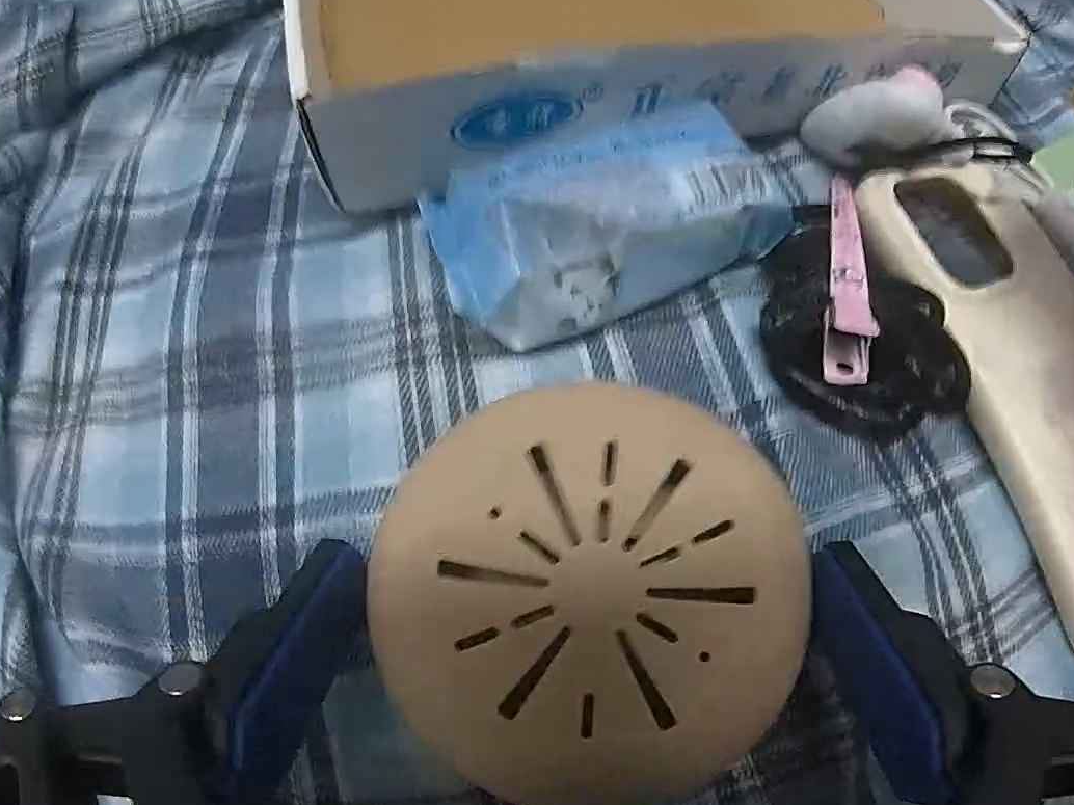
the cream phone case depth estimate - 5 inches
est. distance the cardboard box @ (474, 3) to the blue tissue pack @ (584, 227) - 5 inches
